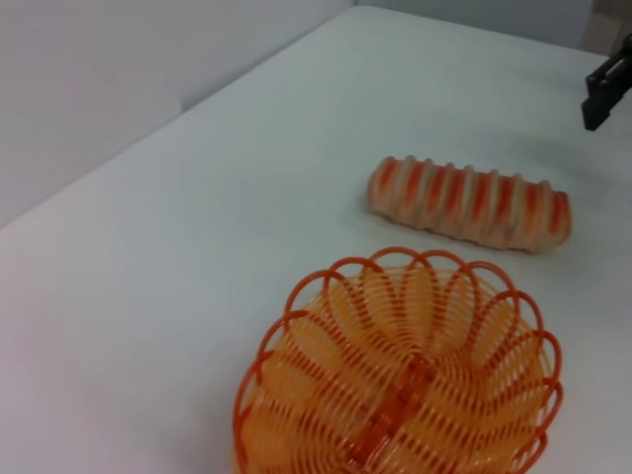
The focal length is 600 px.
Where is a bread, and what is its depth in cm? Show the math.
Pixel: (468, 202)
Endpoints: (368, 184), (571, 224)
Size in pixels = √((571 - 368)² + (224 - 184)²) = 207 px
Actual size ≈ 13.7 cm
Distance from the camera = focal length · actual size / size in pixels = 600 · 13.7 / 207 = 39.7 cm
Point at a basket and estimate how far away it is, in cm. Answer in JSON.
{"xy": [405, 386], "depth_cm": 31.2}
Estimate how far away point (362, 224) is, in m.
0.43
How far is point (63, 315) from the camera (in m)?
0.35
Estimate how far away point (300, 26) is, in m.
0.69
